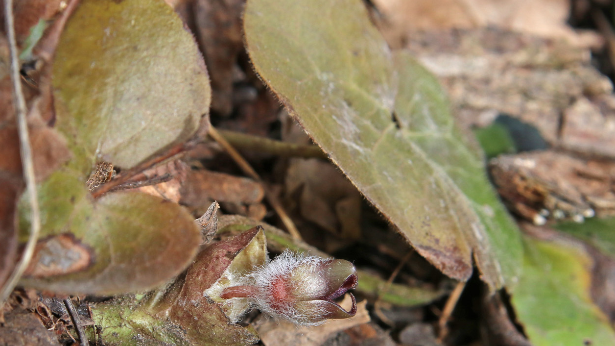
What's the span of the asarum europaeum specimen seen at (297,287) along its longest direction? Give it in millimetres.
18 mm

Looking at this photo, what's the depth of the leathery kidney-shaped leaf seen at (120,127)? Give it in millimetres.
104 mm

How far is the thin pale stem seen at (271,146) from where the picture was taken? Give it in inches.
5.4 in

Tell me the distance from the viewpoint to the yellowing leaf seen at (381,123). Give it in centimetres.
13.5 cm

